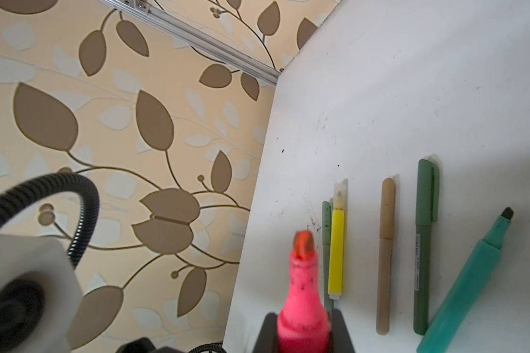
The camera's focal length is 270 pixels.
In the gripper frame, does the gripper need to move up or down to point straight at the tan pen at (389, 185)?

down

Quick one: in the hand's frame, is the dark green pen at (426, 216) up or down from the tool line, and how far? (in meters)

0.044 m down

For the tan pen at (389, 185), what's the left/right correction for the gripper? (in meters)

0.091 m to the right

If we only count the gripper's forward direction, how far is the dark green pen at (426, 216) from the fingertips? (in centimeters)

13.0 cm

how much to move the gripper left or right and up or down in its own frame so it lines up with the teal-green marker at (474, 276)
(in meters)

0.122 m to the right, 0.054 m down

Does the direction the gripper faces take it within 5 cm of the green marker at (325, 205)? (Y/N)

N

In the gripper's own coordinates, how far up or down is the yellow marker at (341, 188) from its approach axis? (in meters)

0.085 m down

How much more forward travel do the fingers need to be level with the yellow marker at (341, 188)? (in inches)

9.9 in

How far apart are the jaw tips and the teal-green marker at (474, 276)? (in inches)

6.1 in

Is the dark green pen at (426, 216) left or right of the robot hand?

right

